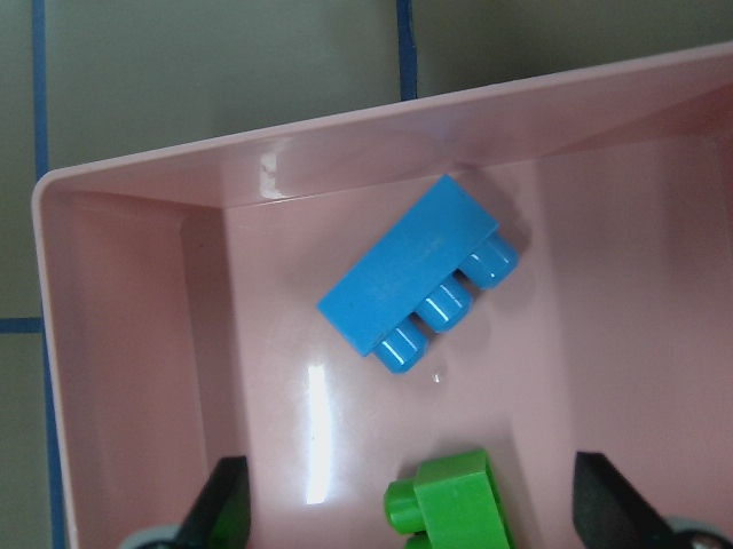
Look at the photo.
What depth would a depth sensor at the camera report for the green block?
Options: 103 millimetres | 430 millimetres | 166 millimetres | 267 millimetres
267 millimetres
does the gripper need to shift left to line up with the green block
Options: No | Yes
No
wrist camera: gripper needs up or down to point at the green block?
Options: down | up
down
